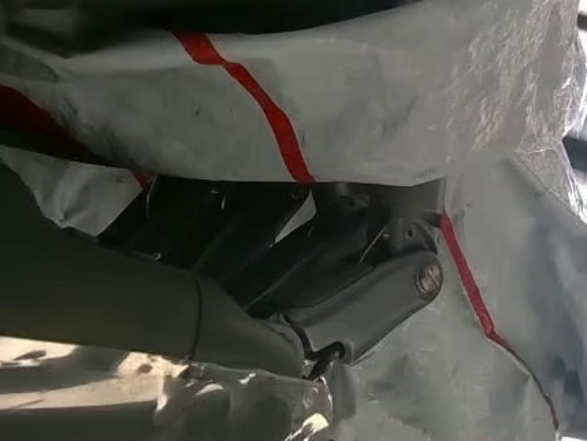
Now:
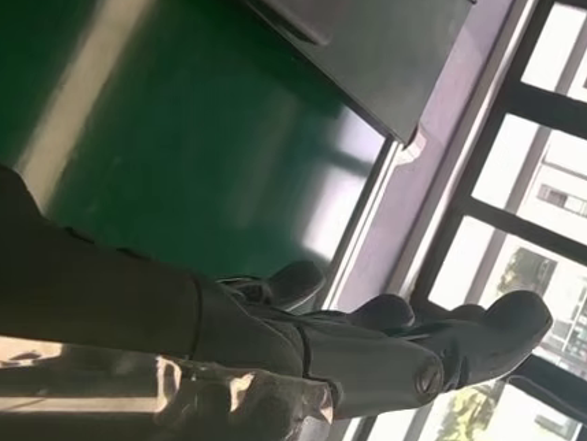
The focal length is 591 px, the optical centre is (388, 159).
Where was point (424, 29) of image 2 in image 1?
out of view
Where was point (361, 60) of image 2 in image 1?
out of view
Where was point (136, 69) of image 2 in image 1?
out of view
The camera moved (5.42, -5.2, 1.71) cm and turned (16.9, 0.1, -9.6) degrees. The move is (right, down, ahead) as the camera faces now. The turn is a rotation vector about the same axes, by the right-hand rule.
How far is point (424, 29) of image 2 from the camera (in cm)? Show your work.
Match in image 1: out of view, so can't triangulate
Depth by eye: about 65.0 cm
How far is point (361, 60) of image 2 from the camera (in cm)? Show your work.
Match in image 1: out of view, so can't triangulate
Depth by eye: about 57.0 cm
